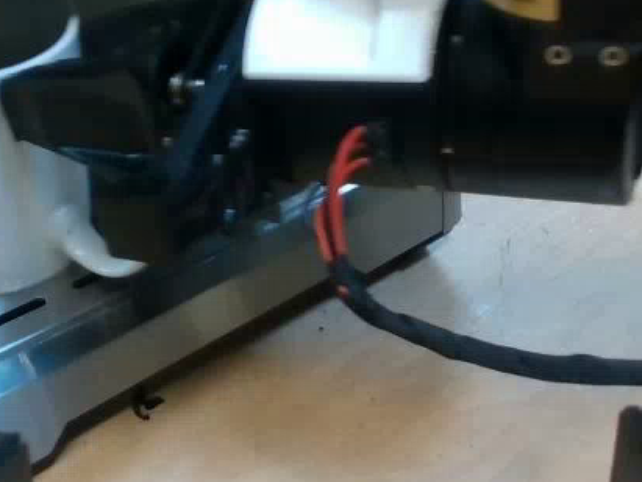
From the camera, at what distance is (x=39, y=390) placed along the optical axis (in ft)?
1.088

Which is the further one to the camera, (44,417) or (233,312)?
(233,312)

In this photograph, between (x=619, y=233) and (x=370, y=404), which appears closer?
(x=370, y=404)

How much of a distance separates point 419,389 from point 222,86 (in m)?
0.213

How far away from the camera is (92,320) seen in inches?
13.77

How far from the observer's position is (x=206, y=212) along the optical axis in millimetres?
241

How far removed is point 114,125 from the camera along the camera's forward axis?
10.88 inches

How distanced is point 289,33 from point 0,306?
165mm

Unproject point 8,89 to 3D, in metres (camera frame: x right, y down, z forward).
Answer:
(-0.098, -0.047, 0.297)

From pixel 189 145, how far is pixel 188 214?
0.017 m

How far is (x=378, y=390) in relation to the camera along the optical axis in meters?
0.414

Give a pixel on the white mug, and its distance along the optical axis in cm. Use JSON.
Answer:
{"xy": [14, 217], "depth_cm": 33.8}

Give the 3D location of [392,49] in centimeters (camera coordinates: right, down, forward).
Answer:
(1.8, -4.8, 24.2)

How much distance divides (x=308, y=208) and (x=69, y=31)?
13.9 centimetres

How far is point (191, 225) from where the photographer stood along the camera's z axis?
0.768 ft

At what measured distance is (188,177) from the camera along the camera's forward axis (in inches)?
9.01

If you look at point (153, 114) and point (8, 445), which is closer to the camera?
point (8, 445)

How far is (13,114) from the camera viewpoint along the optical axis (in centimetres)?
30.4
